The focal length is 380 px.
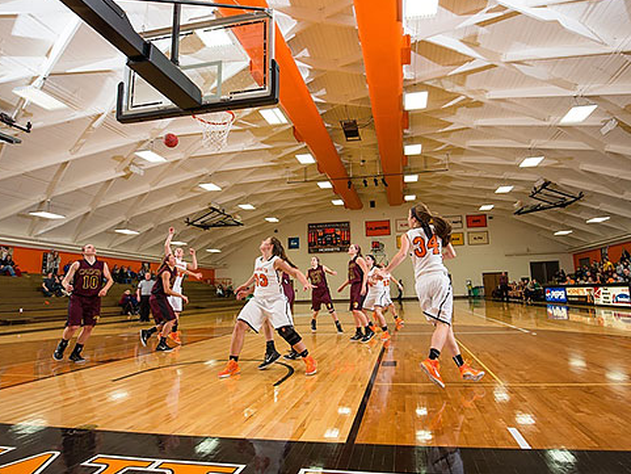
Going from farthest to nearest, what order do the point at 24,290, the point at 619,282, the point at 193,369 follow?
the point at 24,290 > the point at 619,282 > the point at 193,369

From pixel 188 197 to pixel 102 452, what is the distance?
17436 mm

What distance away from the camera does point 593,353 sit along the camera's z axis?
4.75m

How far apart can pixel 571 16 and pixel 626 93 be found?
3.22 m

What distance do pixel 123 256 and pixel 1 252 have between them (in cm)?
558

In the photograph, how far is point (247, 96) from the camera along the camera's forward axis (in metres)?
4.76

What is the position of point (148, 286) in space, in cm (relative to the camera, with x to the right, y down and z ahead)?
(-488, 148, 1152)

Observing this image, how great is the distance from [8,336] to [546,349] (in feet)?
36.9

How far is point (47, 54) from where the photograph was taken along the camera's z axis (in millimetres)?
8529

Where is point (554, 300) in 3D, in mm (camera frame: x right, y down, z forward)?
(11098, 2927, 16741)

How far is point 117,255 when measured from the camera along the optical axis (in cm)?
2036

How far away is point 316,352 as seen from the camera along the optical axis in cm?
577

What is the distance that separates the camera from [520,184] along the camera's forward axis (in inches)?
723

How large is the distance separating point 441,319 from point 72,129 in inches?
480

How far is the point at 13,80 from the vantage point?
8.90 metres

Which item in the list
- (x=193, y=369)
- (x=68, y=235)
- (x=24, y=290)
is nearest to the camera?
(x=193, y=369)

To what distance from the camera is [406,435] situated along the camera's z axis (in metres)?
2.35

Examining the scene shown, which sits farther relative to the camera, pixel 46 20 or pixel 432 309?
pixel 46 20

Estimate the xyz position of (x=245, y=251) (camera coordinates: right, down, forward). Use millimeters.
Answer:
(-5160, 1108, 28923)

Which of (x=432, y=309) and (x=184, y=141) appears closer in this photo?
(x=432, y=309)

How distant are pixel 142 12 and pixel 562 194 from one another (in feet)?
59.7

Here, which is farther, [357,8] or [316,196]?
[316,196]

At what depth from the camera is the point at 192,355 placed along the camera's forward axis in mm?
5939
